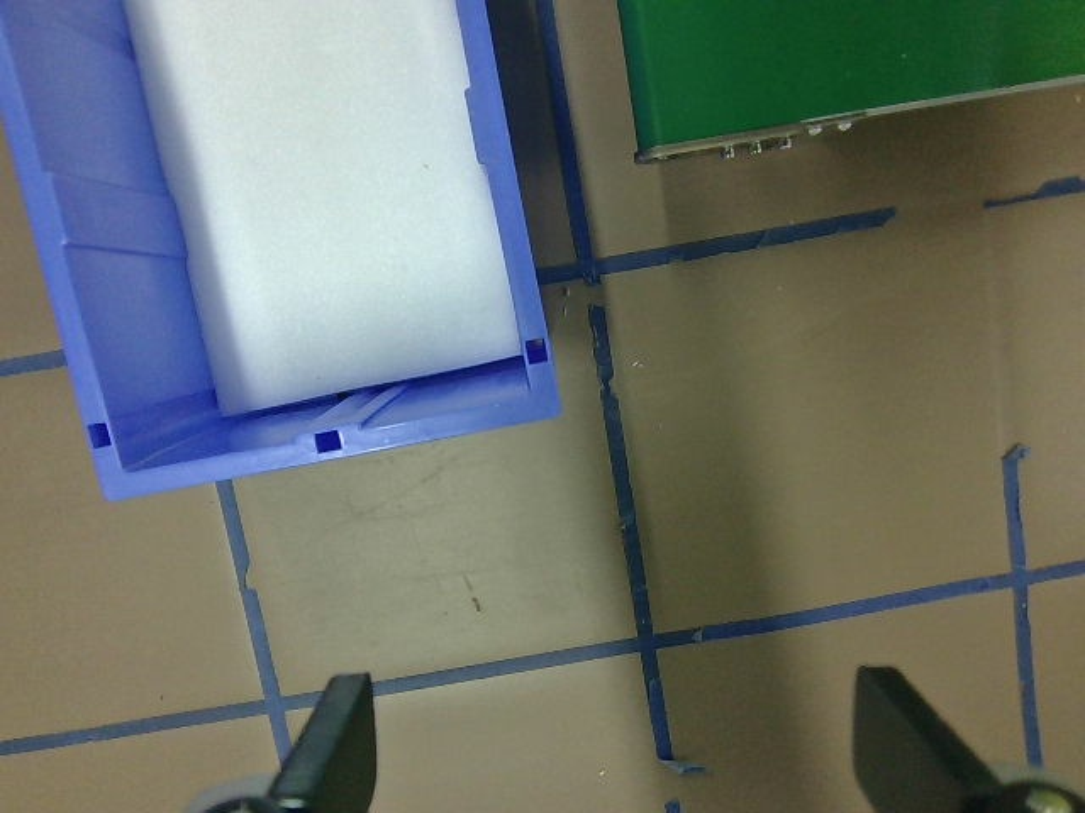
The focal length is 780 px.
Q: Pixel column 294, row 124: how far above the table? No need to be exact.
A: roughly 0.03 m
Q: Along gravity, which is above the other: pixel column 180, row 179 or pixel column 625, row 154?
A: pixel column 180, row 179
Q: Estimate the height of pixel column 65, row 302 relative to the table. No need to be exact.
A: roughly 0.13 m
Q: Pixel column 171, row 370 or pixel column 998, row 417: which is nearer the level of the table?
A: pixel column 998, row 417
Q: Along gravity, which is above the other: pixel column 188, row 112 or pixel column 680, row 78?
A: pixel column 680, row 78
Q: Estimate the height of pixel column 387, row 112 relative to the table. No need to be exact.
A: roughly 0.03 m
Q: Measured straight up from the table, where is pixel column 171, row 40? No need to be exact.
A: roughly 0.03 m
